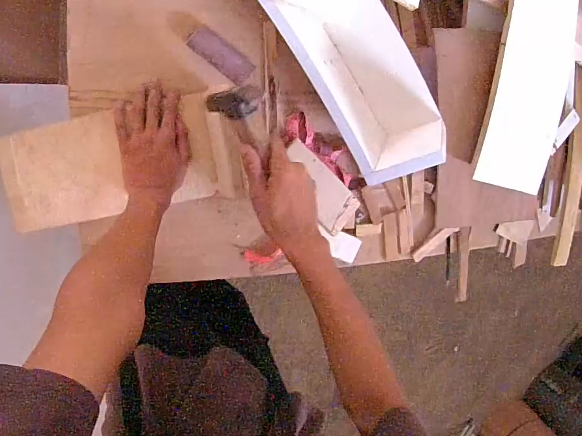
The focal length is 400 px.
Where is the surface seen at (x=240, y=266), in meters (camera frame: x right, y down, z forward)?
(-0.079, 0.076, 0.625)

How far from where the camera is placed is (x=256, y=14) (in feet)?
1.834

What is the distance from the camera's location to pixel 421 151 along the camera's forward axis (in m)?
0.532

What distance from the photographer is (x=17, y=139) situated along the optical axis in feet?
1.521

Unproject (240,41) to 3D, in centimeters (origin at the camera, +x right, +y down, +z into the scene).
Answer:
(-6.5, -26.5, 55.8)

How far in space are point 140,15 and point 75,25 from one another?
0.100m

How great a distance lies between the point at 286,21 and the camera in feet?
1.546

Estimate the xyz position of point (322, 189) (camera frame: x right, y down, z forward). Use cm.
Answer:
(4.9, -4.4, 62.4)

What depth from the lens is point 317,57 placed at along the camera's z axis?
50.4 centimetres

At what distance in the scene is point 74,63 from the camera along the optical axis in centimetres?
48.9

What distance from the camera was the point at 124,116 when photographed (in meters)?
0.502

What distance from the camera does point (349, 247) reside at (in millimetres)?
670

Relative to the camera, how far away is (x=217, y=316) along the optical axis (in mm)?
560
